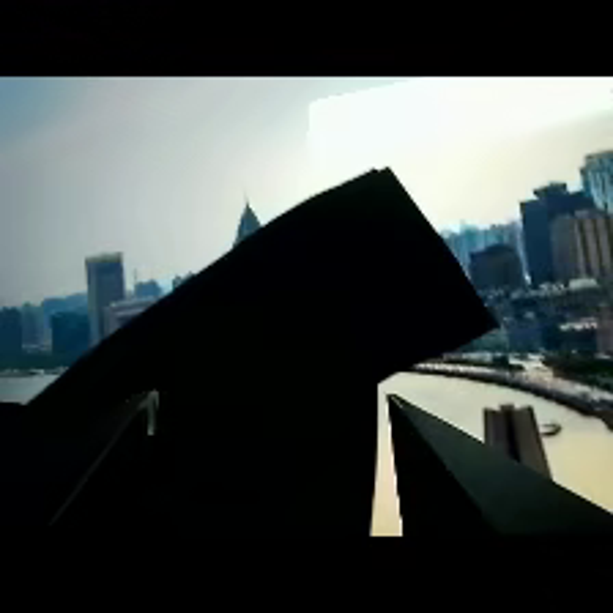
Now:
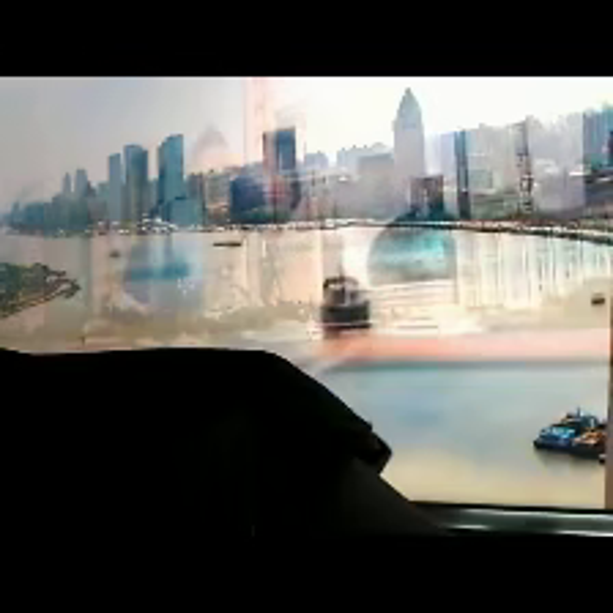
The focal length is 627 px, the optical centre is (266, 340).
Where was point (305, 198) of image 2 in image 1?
hidden
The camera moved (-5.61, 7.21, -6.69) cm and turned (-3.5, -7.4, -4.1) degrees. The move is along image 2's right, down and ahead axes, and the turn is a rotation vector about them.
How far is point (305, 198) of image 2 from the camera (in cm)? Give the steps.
In image 1: hidden, so can't triangulate
Depth by eye ~ 49.5 cm
